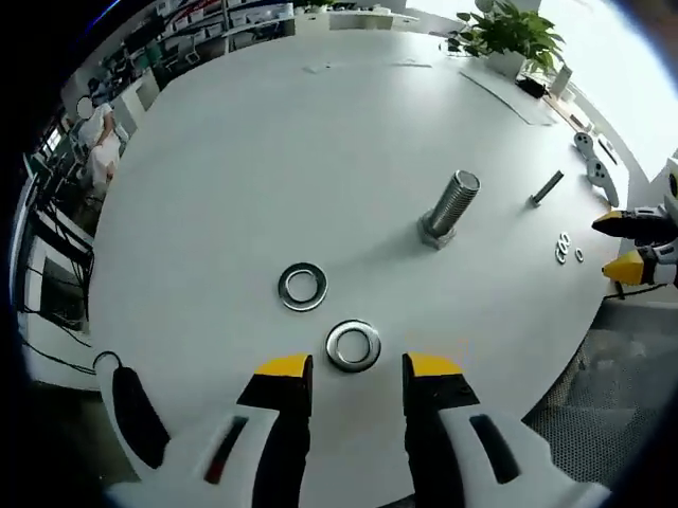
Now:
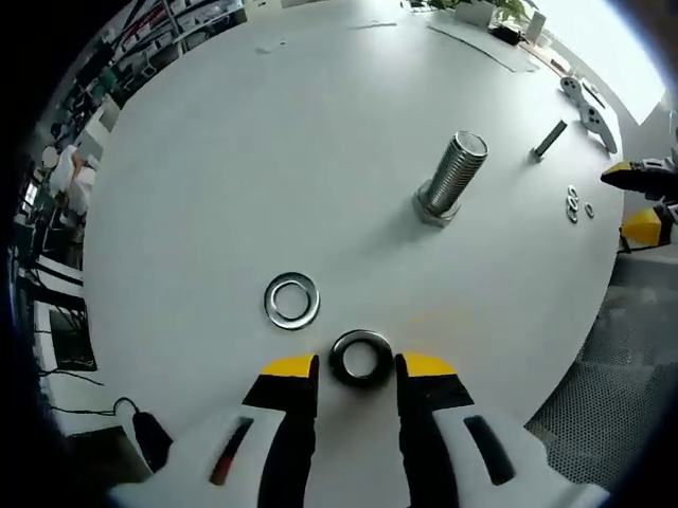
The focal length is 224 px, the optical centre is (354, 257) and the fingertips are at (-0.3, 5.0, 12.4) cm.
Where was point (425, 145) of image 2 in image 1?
[435, 180]
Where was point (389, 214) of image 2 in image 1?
[395, 232]
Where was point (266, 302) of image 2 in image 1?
[280, 285]
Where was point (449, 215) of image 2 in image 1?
[446, 238]
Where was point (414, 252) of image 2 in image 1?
[413, 267]
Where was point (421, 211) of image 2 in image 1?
[422, 232]
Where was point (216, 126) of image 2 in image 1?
[254, 130]
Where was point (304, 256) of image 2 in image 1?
[317, 252]
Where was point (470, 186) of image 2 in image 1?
[466, 216]
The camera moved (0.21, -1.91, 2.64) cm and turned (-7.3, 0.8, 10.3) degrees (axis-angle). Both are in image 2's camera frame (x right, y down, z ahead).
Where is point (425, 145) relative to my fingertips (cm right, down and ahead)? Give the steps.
In image 1: (435, 180)
Lens distortion: too large to triangulate
Depth by eye ~ 16.5 cm
Right of the camera ~ 6.0 cm
Down from the camera ~ -9.4 cm
From the fingertips = (right, down, depth) - fingertips = (6.0, -9.4, 16.5) - (-0.3, 5.0, 12.4) = (6.3, -14.4, 4.1) cm
If I closed now, would that point be between the fingertips? no
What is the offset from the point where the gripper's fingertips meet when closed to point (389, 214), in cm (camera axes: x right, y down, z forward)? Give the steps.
In image 1: (395, 232)
Lens distortion: small
Corrected for the turn = (395, 232) rotated by (7.3, -0.8, -10.3) degrees = (385, 196)
Shift in y = 196 - 214 = -18 px
Pixels from centre = 196 - 257 = -61 px
Depth = (focal length * move down - pixels from centre * move ahead) / shift = (224 * (-1.91) - (-61) * 2.64) / (-18) = (-427.84 - (-161.04)) / (-18) = -266.8 / (-18) = 14.8 cm
Right of the camera = (x - centre x) * depth / focal length = (389 - 354) * 14.8 / 224 = 2.3 cm
Down from the camera = (y - centre y) * depth / focal length = (214 - 257) * 14.8 / 224 = -2.8 cm
From the fingertips = (right, down, depth) - fingertips = (2.3, -2.8, 14.8) - (-0.3, 5.0, 12.4) = (2.6, -7.8, 2.4) cm
If I closed now, would that point be between the fingertips? no
